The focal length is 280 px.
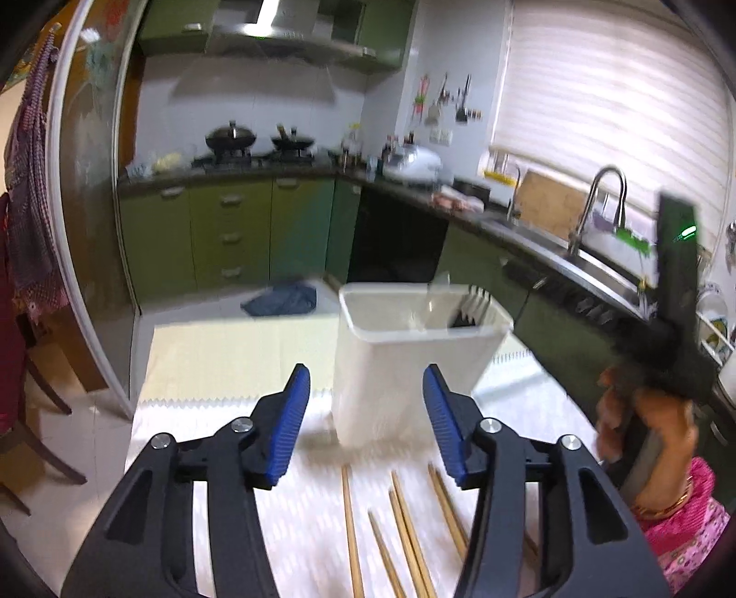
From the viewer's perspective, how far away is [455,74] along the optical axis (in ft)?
4.316

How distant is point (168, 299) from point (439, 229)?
1.545 meters

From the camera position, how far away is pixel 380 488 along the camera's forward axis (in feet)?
0.765

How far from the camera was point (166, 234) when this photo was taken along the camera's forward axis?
120.8 cm

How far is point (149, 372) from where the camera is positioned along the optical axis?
288mm

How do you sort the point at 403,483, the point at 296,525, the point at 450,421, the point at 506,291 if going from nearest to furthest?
the point at 450,421 < the point at 296,525 < the point at 403,483 < the point at 506,291

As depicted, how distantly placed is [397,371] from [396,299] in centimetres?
6.6

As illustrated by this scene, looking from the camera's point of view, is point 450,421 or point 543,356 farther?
point 543,356

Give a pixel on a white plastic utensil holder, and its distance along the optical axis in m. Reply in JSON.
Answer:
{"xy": [414, 363], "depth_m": 0.206}

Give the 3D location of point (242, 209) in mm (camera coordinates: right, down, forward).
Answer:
(-682, -508, 1405)

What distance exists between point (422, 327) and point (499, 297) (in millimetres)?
779

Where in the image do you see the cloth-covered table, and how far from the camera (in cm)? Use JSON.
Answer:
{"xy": [221, 354], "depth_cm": 34.7}

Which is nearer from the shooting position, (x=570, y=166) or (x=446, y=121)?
(x=570, y=166)

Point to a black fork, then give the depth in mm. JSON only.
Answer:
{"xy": [471, 305], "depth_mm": 264}

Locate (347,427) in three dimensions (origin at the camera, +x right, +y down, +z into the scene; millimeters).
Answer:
(-18, 117, 246)

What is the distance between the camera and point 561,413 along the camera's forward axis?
336 millimetres

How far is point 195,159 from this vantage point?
1.338 meters

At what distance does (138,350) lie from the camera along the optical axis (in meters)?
1.119

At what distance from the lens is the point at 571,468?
0.161 feet

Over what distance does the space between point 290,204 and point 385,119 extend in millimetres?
1014
